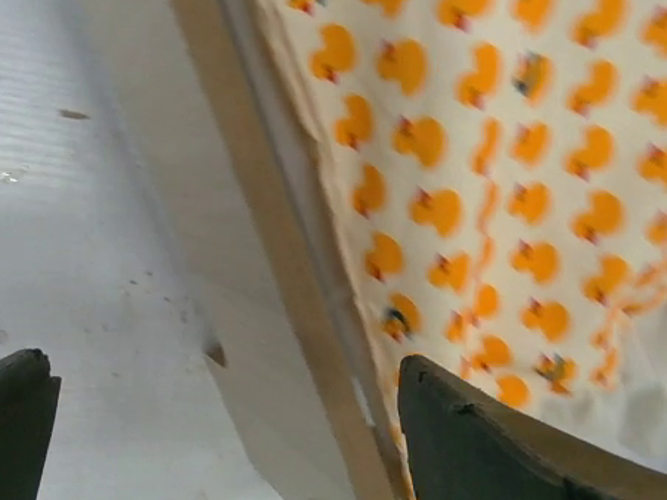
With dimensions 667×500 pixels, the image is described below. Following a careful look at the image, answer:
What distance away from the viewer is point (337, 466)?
21.0cm

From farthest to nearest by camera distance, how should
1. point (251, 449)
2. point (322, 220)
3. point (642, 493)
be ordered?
point (251, 449), point (322, 220), point (642, 493)

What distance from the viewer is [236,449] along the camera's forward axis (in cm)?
34.5

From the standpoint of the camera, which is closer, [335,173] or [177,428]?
[335,173]

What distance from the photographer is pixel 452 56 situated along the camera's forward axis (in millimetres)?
183

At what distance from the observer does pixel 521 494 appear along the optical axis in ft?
0.275

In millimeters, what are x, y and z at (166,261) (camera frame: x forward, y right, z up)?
(316, -85, -6)

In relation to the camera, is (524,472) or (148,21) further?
(148,21)

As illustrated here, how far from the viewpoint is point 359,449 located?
0.665 feet

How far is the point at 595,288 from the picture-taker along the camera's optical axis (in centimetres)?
23.3

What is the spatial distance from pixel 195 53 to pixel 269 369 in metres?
0.114

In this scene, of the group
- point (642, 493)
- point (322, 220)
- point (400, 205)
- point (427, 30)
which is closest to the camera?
point (642, 493)

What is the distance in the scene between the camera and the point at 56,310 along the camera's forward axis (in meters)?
0.292

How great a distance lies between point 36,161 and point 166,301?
0.092 metres

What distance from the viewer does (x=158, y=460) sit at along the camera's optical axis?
324 mm

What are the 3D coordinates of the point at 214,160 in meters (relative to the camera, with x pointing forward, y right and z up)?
(0.182, -0.034, 0.026)

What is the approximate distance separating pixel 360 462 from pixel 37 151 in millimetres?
200

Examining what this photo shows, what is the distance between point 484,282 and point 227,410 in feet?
0.557

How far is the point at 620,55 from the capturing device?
20.6cm

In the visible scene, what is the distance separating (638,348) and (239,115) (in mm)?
212

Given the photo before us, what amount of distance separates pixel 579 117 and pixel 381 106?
0.215 ft

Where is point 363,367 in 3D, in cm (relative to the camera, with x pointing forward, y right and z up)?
(22.6, 1.0, -4.2)

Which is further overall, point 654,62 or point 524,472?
point 654,62
